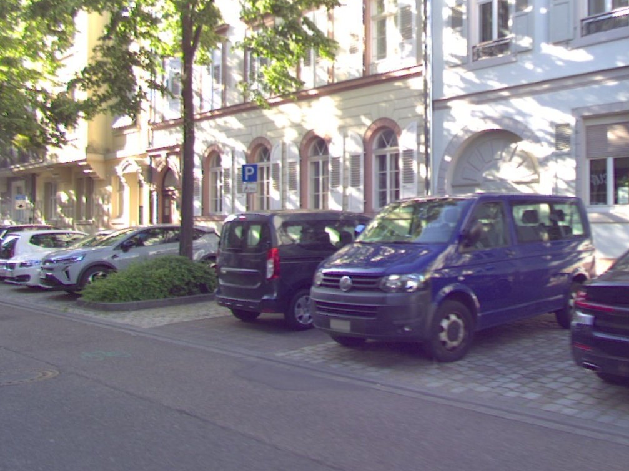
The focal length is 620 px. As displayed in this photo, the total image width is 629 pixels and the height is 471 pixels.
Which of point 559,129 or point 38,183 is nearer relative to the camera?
point 559,129

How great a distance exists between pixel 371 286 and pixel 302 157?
12.2m

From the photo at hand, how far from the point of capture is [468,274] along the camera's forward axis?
689 cm

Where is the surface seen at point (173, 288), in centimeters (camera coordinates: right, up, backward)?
(-282, -105, -1333)

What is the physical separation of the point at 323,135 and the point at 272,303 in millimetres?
9495

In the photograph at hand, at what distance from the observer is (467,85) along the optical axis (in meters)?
13.9

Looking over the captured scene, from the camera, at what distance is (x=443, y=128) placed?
14.4 m

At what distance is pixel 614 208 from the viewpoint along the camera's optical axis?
11.5 meters

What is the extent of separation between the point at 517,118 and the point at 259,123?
9378 mm

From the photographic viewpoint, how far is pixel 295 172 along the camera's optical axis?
18.6m

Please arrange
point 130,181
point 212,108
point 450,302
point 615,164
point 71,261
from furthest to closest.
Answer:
point 130,181 > point 212,108 > point 71,261 > point 615,164 > point 450,302

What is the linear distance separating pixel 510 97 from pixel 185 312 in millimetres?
7928

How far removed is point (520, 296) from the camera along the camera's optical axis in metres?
7.53

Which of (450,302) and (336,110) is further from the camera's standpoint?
(336,110)

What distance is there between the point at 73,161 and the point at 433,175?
19242 mm

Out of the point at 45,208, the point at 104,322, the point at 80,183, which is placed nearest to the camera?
the point at 104,322

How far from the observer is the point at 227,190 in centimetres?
2127

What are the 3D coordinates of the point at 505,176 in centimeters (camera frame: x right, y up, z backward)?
(427, 128, -1346)

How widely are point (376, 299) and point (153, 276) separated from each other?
25.2 feet

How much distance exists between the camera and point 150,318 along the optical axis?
11.6 metres

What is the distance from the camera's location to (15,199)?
3370cm

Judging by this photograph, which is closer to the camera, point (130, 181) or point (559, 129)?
point (559, 129)

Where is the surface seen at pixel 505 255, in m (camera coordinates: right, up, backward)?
(2.33, -0.25, -7.40)
